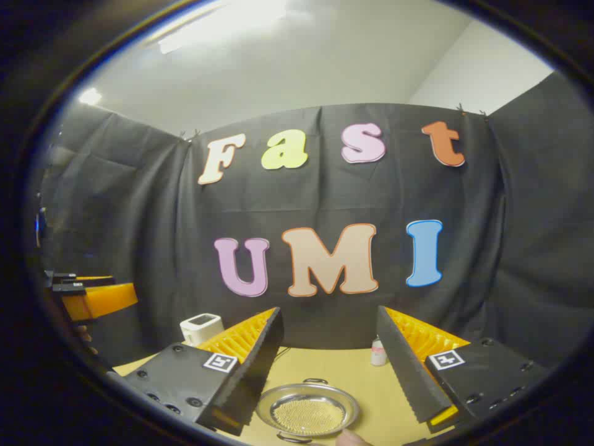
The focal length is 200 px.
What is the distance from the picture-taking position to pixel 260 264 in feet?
2.679

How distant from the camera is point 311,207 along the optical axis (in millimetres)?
781

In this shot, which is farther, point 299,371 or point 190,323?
point 190,323

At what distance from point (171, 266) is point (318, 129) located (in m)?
1.054

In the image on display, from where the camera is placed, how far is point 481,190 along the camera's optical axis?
582 mm

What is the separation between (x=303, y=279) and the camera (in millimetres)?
767

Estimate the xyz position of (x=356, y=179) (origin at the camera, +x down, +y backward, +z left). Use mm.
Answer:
(-199, -746, -230)

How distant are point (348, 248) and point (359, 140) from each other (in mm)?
526

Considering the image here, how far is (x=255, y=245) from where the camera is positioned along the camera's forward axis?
82.7 centimetres

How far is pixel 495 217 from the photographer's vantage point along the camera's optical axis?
1.808 ft

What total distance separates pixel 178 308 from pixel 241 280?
0.445 metres

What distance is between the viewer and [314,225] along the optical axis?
30.44 inches

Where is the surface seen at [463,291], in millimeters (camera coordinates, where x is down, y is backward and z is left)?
(340, -581, -702)

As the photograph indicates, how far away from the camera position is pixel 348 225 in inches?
29.12

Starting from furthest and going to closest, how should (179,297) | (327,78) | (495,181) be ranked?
1. (327,78)
2. (179,297)
3. (495,181)

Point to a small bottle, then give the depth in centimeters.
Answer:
(378,354), 52.7 centimeters

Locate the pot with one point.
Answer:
(307, 409)

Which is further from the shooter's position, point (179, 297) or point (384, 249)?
point (179, 297)

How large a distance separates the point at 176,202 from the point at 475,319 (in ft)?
5.575
